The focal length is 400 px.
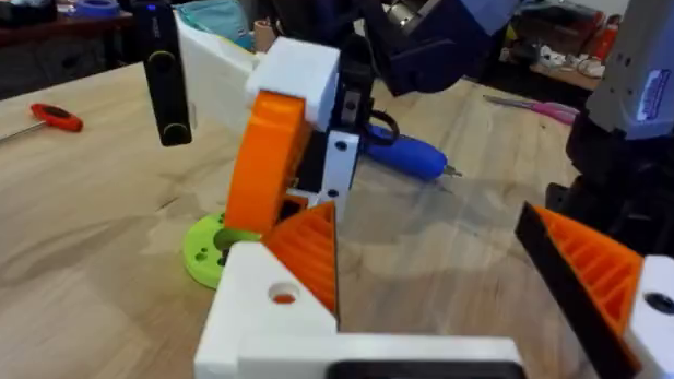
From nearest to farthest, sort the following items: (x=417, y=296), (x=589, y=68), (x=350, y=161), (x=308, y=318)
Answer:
(x=308, y=318) < (x=350, y=161) < (x=417, y=296) < (x=589, y=68)

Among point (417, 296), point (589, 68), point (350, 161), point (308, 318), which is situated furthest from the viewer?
point (589, 68)

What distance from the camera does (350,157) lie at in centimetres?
24.3

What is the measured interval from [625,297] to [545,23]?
1654 millimetres

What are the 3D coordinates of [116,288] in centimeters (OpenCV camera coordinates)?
(-16.9, 7.6, 30.3)

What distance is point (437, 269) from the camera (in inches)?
15.05

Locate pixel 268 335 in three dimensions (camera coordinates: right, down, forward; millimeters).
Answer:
(-16, 34, 91)

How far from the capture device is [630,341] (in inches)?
4.08

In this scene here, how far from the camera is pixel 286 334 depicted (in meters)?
0.094

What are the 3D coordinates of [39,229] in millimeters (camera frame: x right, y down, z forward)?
(-255, 35, 340)

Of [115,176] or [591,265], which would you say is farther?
[115,176]

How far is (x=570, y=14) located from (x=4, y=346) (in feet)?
5.753

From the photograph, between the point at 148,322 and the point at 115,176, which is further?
the point at 115,176

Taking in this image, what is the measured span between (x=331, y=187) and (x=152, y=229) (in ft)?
0.661

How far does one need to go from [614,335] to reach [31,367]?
30.7 cm

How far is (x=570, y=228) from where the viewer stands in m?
0.148

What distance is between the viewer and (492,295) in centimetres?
36.5

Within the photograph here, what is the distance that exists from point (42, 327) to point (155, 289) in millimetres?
73

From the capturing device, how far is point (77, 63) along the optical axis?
2228 mm

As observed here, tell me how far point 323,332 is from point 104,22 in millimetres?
1377

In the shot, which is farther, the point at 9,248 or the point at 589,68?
the point at 589,68

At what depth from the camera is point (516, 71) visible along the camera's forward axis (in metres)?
1.504

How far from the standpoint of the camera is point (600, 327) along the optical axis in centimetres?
11.5
